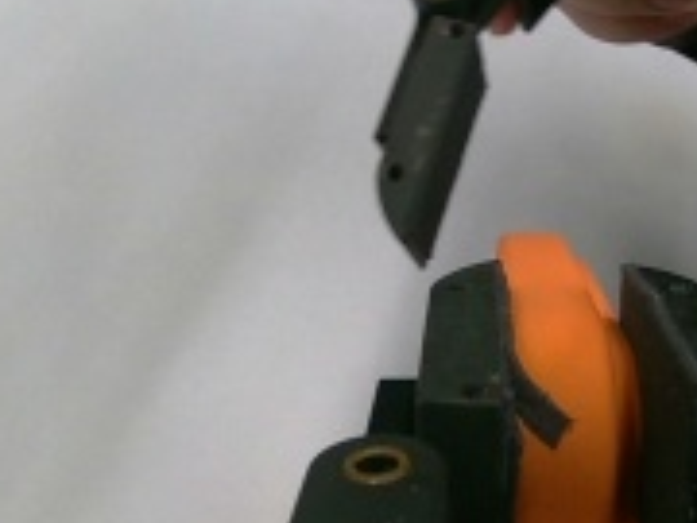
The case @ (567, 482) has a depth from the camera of 9.0 cm.
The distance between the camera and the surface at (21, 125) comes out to 31.4 cm.
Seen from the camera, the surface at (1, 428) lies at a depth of 25.0 cm.
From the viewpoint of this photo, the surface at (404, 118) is 15.2 cm away.
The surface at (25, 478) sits 24.3 cm from the camera.
